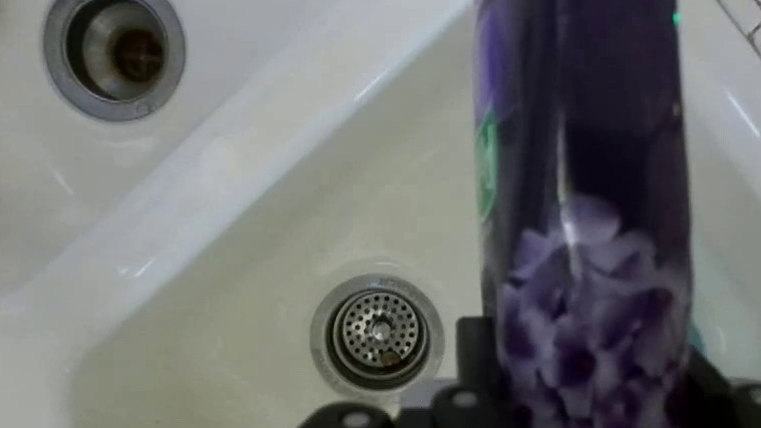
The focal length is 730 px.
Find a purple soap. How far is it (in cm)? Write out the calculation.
Position in the image: (580, 141)
Endpoints: (481, 221), (688, 213)
Size in the image = sqrt((688 - 481)^2 + (221 - 213)^2) = 207 px
Physical size ≈ 3.7 cm
Distance = focal length * physical size / size in the image = 730 * 3.7 / 207 = 13.0 cm
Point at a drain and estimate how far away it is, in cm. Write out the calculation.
Position in the image: (111, 29)
Endpoints: (44, 46), (184, 46)
Size in the image = 184 - 44 = 140 px
Physical size ≈ 11.2 cm
Distance = focal length * physical size / size in the image = 730 * 11.2 / 140 = 58.4 cm
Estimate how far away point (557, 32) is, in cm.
12.6
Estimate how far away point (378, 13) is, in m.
0.413
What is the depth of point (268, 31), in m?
0.578
